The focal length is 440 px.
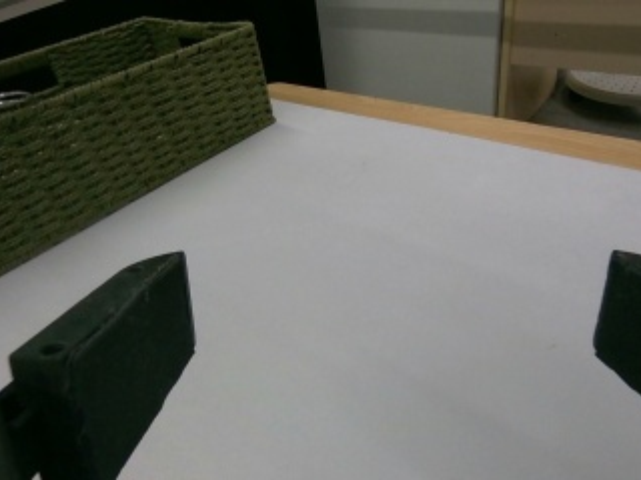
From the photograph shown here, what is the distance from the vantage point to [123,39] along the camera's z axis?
2.119 feet

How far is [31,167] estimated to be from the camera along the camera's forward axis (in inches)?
15.58

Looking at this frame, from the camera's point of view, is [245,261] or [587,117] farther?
[587,117]

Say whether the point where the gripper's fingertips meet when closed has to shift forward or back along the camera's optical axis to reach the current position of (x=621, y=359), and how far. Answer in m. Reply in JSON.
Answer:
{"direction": "back", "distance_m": 0.030}

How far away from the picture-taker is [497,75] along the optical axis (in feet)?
4.662

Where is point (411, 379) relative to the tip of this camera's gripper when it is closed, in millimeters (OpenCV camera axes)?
(35, 74, 137)

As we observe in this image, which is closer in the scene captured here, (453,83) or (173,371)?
(173,371)

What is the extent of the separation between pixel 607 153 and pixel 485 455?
1.180ft

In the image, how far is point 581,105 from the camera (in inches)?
68.49

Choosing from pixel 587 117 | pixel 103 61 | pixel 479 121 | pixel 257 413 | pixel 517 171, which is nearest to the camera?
pixel 257 413

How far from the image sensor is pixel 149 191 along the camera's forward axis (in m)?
0.479

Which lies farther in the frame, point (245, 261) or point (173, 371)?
point (245, 261)

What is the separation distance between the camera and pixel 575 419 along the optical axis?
210 millimetres

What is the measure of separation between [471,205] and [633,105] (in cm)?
163.8

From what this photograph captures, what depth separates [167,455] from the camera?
241mm

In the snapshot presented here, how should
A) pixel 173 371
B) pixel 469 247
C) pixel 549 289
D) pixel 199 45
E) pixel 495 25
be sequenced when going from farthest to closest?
1. pixel 495 25
2. pixel 199 45
3. pixel 469 247
4. pixel 549 289
5. pixel 173 371

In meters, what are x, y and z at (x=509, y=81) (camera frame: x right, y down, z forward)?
(0.644, -0.542, 1.429)

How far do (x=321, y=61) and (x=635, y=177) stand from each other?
5.042 feet

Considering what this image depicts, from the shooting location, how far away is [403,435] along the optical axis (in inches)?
8.80

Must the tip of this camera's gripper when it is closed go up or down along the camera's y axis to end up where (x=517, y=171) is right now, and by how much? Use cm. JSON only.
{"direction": "up", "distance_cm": 7.1}

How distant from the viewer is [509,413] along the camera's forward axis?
0.722 feet

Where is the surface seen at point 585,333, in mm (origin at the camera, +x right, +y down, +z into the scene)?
(158, 56, 247)

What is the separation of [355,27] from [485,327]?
1627mm

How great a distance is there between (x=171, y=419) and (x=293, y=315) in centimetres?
9.7

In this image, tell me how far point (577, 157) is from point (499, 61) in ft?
3.741

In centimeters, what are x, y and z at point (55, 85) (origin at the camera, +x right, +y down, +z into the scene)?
(-37.1, -21.8, 63.7)

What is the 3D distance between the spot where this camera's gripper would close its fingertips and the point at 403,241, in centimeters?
23.9
